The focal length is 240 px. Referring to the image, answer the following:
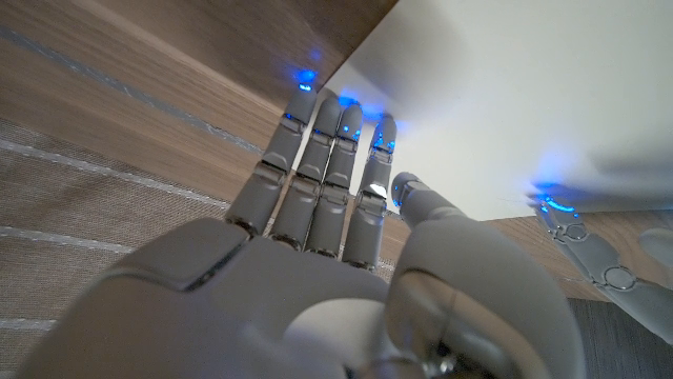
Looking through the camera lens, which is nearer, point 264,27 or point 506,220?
point 264,27

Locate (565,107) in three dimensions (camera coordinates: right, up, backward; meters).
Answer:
(0.116, 0.043, -0.121)

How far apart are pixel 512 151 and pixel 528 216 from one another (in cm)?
11.8

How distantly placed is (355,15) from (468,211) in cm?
22.2

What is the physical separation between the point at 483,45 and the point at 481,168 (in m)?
0.103

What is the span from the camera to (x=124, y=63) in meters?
0.168

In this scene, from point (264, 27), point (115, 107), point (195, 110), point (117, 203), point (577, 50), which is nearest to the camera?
point (577, 50)

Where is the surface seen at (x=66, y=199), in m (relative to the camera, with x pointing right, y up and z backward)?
(-0.411, -0.002, -0.353)

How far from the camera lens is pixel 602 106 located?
0.117 metres

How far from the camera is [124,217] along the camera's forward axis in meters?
0.384

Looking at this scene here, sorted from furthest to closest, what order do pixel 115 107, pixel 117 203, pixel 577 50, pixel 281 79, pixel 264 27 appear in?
pixel 117 203 → pixel 115 107 → pixel 281 79 → pixel 264 27 → pixel 577 50

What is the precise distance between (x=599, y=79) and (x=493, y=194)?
4.78 inches

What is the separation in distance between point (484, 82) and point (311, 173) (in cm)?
9.7

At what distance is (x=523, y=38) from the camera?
9.7 cm

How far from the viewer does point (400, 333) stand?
0.052 meters

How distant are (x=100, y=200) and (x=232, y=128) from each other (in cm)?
32.8

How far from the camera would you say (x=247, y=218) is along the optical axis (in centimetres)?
9.9

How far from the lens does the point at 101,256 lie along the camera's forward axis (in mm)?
365

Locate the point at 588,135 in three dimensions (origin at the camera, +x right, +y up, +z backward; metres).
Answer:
(0.141, 0.033, -0.134)

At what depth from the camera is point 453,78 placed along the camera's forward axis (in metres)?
0.120

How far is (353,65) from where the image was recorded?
0.127 m

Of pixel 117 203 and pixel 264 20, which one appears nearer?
pixel 264 20
